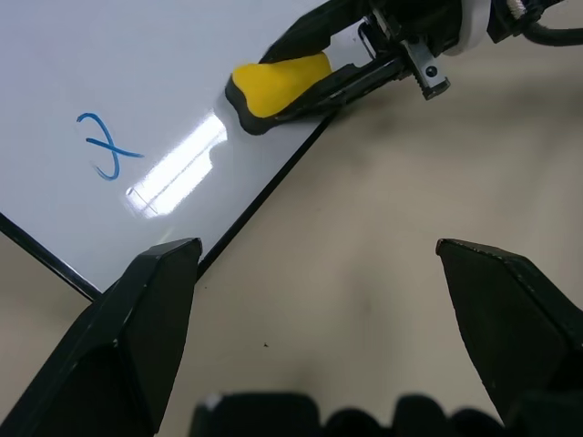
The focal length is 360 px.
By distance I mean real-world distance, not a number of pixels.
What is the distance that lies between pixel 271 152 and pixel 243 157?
17mm

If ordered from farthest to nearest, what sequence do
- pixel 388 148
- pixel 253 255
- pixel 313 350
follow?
pixel 388 148, pixel 253 255, pixel 313 350

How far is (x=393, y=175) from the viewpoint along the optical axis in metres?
0.208

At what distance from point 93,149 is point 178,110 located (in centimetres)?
4.7

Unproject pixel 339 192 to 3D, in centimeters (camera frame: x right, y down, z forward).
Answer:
(2.7, -1.6, 20.2)

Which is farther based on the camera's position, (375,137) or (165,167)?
(375,137)

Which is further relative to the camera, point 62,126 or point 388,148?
point 388,148

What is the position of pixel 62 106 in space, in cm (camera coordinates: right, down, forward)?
(-10.3, -5.2, 16.0)

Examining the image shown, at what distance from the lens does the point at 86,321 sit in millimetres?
62

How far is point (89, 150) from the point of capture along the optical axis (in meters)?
0.161

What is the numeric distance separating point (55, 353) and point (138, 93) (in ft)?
0.500

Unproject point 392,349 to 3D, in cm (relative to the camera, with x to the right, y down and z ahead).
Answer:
(4.2, 5.3, 14.8)

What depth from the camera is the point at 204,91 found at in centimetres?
19.5

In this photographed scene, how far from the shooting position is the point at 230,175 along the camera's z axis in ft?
0.621

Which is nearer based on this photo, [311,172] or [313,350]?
[313,350]

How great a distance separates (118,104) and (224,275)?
0.097 metres

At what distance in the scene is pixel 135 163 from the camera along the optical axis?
16.9cm

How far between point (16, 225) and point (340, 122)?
18.3cm

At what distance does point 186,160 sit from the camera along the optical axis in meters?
0.181

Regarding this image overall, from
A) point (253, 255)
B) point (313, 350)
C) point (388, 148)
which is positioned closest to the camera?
point (313, 350)

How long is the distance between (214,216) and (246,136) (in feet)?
0.167

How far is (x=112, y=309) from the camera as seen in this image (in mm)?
64

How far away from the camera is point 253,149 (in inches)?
7.86
